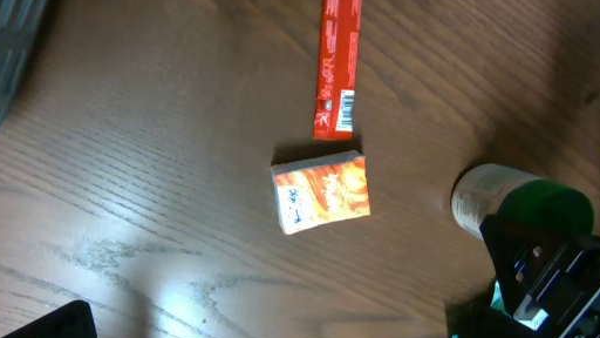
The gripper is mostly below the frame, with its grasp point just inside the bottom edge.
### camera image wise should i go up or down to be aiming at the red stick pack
Up

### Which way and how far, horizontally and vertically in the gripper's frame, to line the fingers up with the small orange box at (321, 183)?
Right: 3.7 cm; down: 5.3 cm

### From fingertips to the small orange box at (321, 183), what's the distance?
20.6 cm

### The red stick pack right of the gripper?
Yes

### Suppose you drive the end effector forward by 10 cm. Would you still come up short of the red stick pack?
Yes

